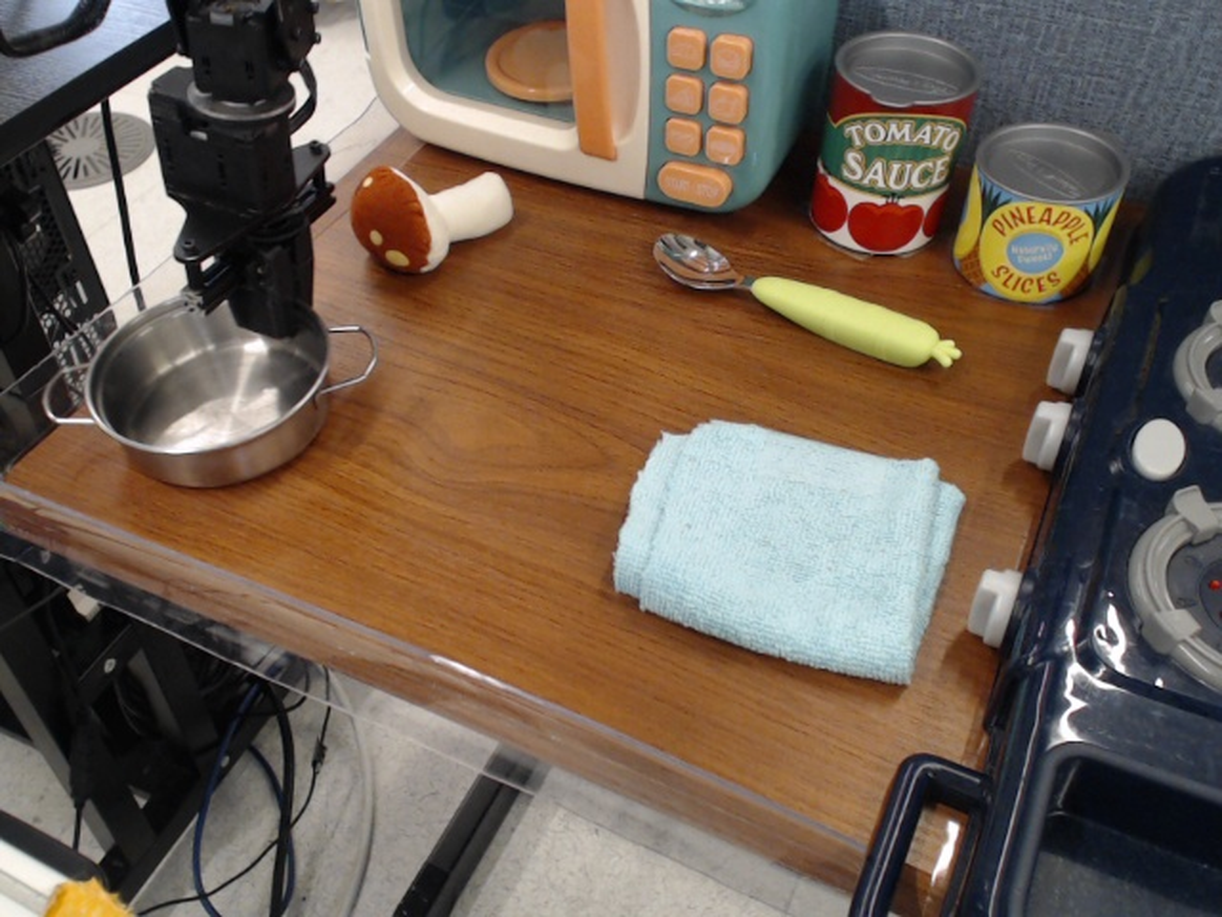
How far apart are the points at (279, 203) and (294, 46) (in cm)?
6.6
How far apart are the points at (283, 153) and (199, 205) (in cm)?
4.0
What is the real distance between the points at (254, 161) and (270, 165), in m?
0.01
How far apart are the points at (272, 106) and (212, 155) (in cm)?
3.5
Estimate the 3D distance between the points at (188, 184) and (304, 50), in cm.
7.4
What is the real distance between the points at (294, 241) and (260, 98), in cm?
7.3
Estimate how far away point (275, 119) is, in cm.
44.5
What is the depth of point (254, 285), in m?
0.49
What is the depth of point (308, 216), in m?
0.50
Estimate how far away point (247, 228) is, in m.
0.47
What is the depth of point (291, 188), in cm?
48.4
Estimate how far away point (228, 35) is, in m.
0.42
